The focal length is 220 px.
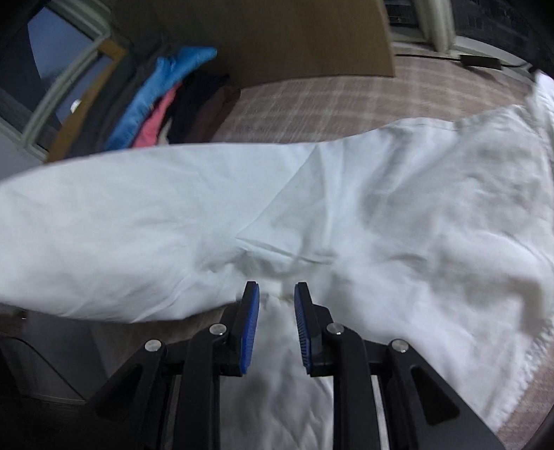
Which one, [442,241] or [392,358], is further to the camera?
[442,241]

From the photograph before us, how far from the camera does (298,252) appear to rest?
155 mm

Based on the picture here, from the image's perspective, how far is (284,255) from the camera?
0.156 meters

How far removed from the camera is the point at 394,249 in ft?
0.456

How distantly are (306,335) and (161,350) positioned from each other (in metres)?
0.058

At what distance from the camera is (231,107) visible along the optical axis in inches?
14.30

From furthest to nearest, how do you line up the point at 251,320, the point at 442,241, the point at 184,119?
the point at 184,119, the point at 442,241, the point at 251,320

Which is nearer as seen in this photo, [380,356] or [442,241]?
[380,356]

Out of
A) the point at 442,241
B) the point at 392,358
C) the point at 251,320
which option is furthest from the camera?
the point at 442,241

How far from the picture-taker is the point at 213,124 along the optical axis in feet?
1.108

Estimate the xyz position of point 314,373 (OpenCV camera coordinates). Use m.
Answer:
(0.014, 0.054, 0.065)

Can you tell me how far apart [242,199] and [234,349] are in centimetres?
12.6

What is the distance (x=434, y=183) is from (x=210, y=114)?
34.4cm

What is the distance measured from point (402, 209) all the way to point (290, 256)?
3.76 inches

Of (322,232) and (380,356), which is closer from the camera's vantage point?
(380,356)

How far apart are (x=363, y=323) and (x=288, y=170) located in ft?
0.462

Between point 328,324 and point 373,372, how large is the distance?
0.030 meters

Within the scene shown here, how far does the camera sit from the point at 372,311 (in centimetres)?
11.8

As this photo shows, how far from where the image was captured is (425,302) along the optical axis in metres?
0.115

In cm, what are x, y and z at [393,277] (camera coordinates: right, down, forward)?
(8.1, 3.5, 13.1)

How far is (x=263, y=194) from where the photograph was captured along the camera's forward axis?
7.19 inches

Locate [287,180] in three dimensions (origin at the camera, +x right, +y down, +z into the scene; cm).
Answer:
(0.9, -4.0, 19.1)

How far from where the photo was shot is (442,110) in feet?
0.597
